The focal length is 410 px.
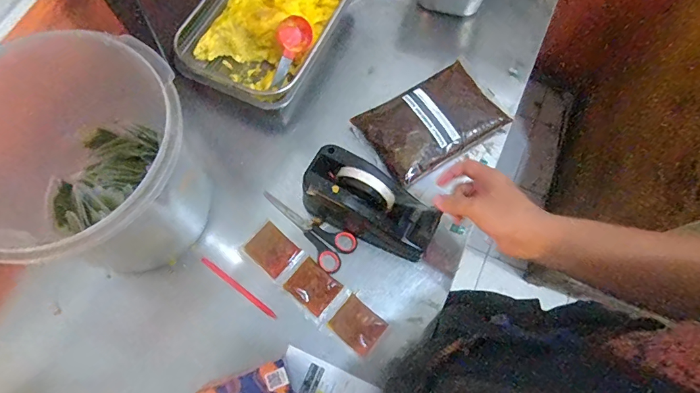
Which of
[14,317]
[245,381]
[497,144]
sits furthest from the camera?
[14,317]

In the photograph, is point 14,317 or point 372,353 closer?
point 372,353

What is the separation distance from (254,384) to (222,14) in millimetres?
572

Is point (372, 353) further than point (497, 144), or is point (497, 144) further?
point (497, 144)

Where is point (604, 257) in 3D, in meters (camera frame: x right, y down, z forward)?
(0.251, 0.061, 0.410)

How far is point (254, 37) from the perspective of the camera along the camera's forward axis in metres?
0.693

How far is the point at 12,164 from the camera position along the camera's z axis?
0.544 meters

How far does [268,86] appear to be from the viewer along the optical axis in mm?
684

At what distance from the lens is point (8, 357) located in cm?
74.3

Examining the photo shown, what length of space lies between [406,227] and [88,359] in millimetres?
693

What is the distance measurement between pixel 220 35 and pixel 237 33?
0.027 m

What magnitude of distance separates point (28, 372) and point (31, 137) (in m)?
0.472

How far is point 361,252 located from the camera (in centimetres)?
61.5

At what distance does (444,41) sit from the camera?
2.593 ft

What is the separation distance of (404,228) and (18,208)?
510mm

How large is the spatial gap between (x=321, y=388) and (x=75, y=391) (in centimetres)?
54.9

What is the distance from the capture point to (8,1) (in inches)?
21.71

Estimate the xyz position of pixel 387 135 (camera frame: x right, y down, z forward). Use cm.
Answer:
(6.0, -9.6, 65.4)

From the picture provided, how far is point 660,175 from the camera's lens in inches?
30.85

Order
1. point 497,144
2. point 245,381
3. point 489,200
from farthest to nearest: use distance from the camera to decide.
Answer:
1. point 497,144
2. point 245,381
3. point 489,200

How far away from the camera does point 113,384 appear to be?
818mm

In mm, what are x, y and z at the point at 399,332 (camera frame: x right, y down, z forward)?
(68, 187, 572)

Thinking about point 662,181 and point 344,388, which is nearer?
point 344,388
